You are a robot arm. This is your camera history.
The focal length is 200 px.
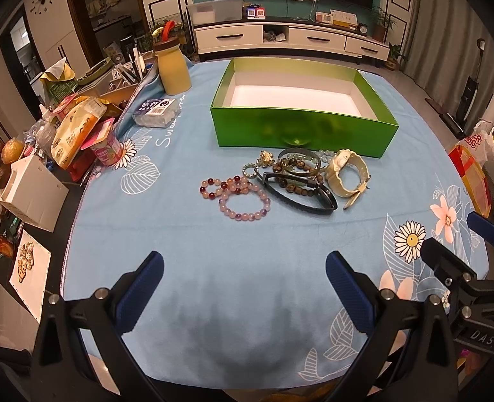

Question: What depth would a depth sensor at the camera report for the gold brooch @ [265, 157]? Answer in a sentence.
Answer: The gold brooch @ [265, 157] sits about 26.5 cm away.

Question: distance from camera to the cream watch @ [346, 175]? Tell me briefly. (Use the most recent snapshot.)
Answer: About 26.1 cm from the camera.

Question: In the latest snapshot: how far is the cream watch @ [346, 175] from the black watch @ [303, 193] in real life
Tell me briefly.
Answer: Somewhere around 8.2 cm.

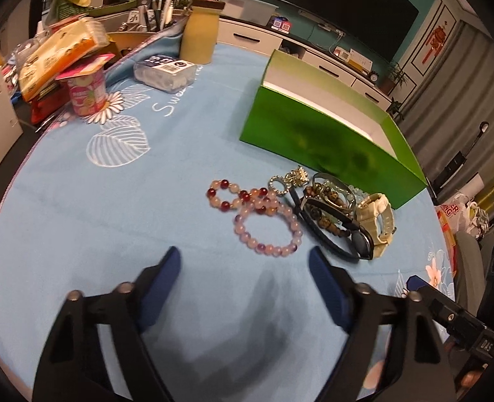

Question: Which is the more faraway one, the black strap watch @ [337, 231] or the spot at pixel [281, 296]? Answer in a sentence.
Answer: I think the black strap watch @ [337, 231].

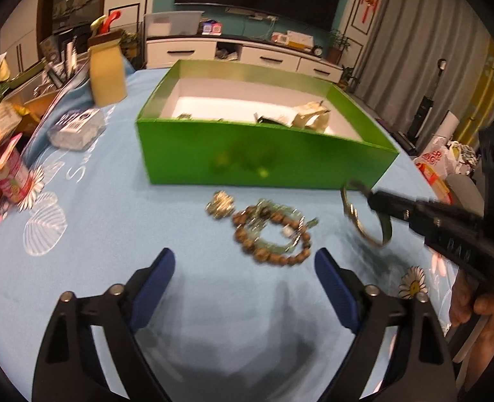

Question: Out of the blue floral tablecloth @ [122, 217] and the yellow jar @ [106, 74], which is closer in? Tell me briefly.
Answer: Closer: the blue floral tablecloth

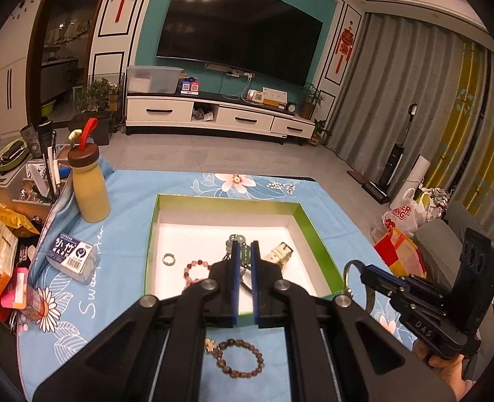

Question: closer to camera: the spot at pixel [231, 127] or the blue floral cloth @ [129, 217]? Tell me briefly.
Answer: The blue floral cloth @ [129, 217], I think.

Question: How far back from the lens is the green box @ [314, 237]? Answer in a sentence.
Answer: It's 34.1 cm away.

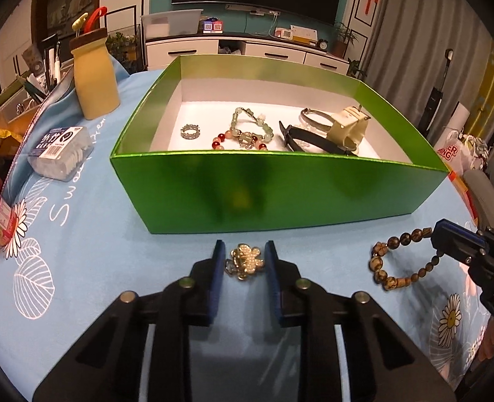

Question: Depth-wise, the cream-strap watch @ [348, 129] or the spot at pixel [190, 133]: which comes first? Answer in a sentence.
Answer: Pretty sure it's the cream-strap watch @ [348, 129].

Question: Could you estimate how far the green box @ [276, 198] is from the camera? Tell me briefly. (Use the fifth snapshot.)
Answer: Estimated at 11.0 cm.

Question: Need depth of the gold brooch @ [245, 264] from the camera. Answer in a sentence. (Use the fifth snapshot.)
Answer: I'd estimate 11.8 cm.

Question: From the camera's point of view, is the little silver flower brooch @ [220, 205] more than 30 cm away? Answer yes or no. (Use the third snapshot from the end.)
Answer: No

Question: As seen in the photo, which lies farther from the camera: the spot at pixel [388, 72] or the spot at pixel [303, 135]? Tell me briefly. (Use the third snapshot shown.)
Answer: Farther: the spot at pixel [388, 72]

